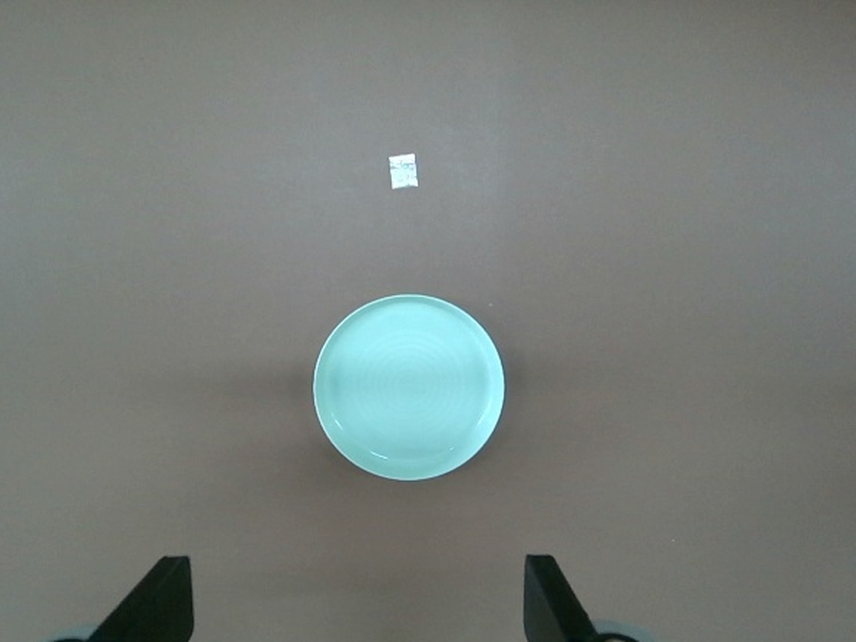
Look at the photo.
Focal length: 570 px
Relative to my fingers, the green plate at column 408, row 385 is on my right.
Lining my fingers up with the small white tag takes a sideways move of 15mm to the right.
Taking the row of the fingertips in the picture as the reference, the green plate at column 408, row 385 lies above it.
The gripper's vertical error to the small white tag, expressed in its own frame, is 208mm up.
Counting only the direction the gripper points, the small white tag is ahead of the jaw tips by 380mm.
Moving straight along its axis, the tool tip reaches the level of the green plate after 397mm.
